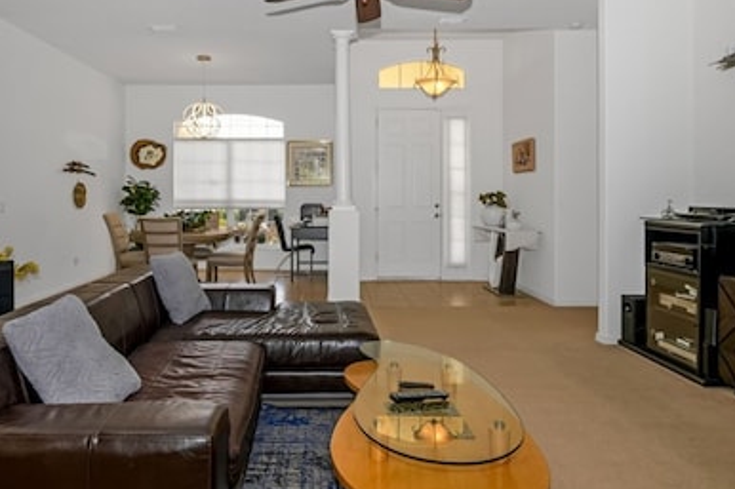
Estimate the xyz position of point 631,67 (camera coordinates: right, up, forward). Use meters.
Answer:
(2.08, 1.42, 4.62)

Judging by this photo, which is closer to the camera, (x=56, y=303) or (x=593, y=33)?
(x=56, y=303)

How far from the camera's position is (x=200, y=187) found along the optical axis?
877 cm

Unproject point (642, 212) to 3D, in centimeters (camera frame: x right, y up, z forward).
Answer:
(218, 28, 474)

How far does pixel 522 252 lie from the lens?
701 cm

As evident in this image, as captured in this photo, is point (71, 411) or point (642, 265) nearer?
point (71, 411)

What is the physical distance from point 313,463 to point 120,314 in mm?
1203

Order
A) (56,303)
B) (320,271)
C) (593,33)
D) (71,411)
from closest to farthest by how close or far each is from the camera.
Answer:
(71,411)
(56,303)
(593,33)
(320,271)

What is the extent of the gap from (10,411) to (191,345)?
1308 millimetres

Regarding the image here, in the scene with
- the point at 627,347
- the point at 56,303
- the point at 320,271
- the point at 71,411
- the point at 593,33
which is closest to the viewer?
the point at 71,411

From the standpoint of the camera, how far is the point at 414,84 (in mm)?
7378

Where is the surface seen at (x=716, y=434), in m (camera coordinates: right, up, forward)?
(1.75, -0.95, 3.13)

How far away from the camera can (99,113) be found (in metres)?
7.46

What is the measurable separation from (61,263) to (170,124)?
2957 mm

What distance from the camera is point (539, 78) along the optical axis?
6387 millimetres

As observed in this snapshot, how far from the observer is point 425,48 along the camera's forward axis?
7206 millimetres

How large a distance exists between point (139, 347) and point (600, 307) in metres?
3.63

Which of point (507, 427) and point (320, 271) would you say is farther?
point (320, 271)

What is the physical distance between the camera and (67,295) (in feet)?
7.76

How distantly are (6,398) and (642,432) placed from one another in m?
2.93

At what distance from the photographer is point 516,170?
7.07m

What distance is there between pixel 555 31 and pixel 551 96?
2.21 ft

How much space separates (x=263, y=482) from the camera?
2.43 metres
